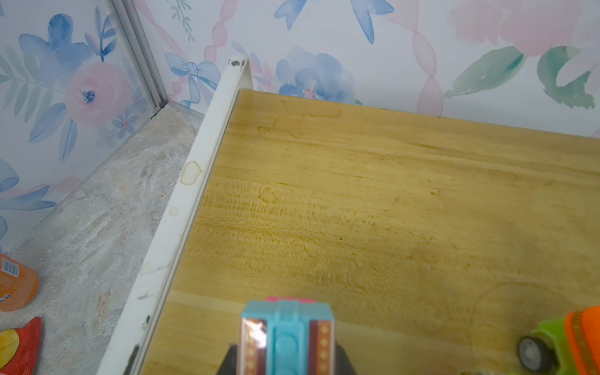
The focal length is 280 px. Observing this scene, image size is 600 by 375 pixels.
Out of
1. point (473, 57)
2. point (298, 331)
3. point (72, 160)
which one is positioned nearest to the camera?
point (298, 331)

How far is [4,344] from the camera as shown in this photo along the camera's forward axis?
1.192 ft

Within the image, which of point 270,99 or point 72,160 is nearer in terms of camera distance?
point 270,99

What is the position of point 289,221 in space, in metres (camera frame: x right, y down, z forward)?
(-0.007, 0.017, 0.152)

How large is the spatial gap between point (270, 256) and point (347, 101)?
40.6 centimetres

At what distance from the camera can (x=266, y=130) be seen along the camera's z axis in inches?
7.36

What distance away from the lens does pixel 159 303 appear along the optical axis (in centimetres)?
10.6

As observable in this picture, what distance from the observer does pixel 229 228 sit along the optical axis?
5.78 inches

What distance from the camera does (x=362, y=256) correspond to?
144mm

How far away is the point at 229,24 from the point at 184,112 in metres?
0.253

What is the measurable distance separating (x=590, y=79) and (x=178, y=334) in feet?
1.550

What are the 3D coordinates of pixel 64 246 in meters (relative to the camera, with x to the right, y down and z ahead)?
(-0.411, 0.097, 0.470)

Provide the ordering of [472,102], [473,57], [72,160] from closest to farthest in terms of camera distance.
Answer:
1. [473,57]
2. [472,102]
3. [72,160]

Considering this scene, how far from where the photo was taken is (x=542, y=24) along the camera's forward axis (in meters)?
0.329

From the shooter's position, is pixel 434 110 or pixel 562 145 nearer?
pixel 562 145

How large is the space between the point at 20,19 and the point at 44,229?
32.0 centimetres

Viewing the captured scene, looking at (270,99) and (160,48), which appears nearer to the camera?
(270,99)

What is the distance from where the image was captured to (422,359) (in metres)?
0.121

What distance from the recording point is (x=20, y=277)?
0.392m

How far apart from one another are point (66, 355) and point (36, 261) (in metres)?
0.170

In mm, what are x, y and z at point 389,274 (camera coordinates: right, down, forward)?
(43, 40, 140)

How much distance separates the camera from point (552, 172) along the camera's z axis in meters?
0.184

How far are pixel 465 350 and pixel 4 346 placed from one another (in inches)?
21.80
